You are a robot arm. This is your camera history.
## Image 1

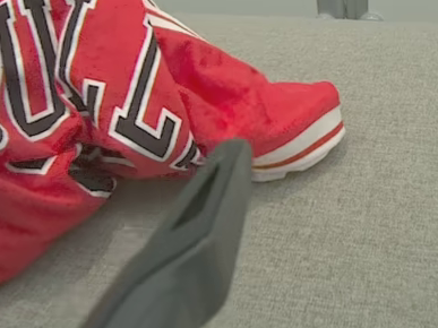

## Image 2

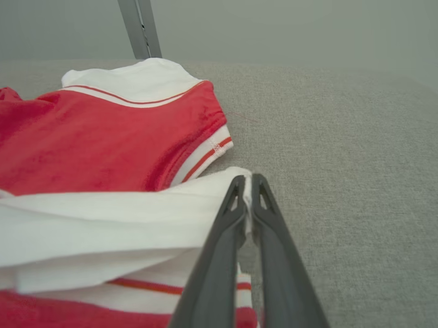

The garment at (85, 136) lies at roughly 18 centimetres from the camera.
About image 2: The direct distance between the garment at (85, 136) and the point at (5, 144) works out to 6 centimetres.
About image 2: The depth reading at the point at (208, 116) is 17 centimetres.
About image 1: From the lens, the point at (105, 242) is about 27 centimetres away.
